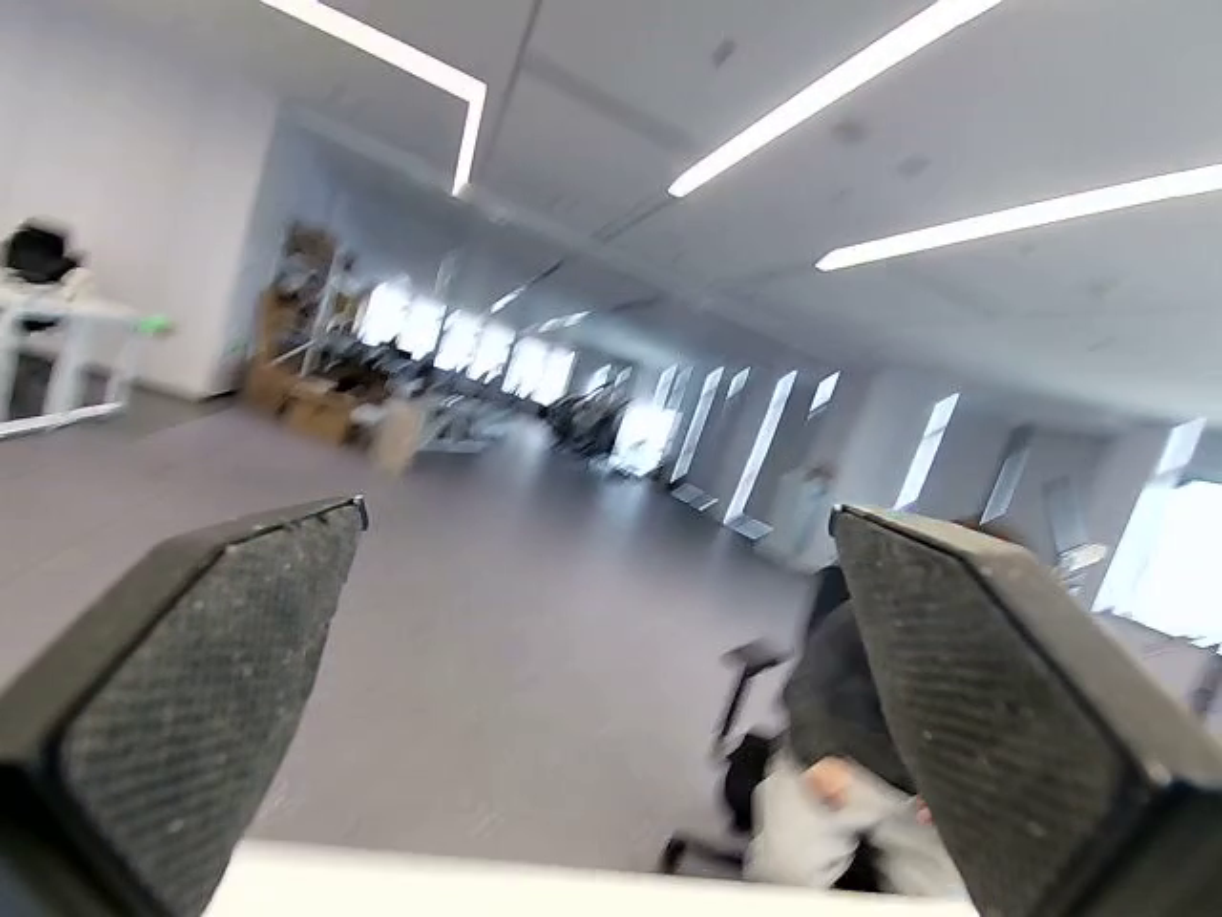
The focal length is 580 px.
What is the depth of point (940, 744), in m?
0.067
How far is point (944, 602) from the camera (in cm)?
6.7
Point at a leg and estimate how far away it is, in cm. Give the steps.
Location: (804, 845)
Edge pixels: (755, 815), (861, 826)
Size in the image = sqrt((861 - 755)^2 + (826 - 815)^2) = 107 px
True size: about 19.6 cm
Distance = focal length * true size / size in the image = 580 * 19.6 / 107 = 106.2 cm
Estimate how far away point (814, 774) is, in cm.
113.8
